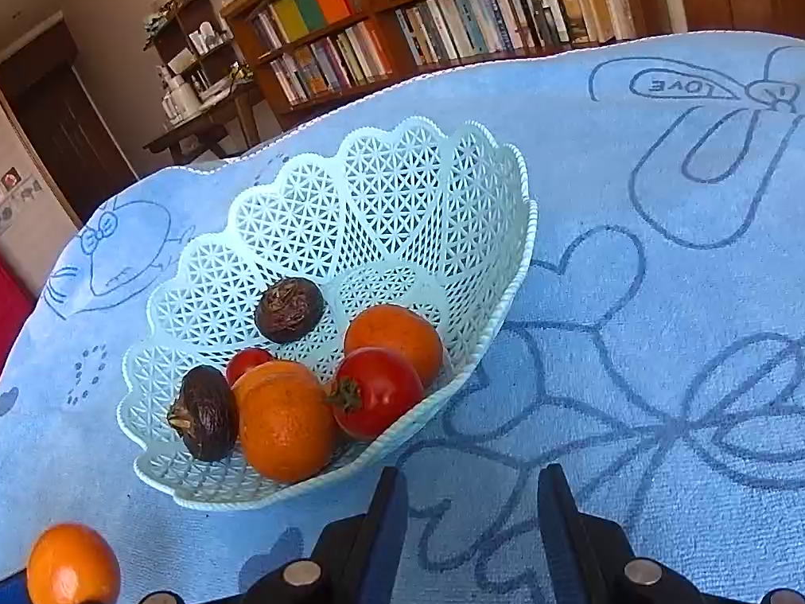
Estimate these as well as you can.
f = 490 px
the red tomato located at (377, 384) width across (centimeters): 2.7
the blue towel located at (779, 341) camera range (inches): 6.3
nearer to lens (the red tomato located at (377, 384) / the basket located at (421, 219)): red tomato
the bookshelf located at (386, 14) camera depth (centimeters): 126.0
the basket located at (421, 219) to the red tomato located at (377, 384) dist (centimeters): 14.8
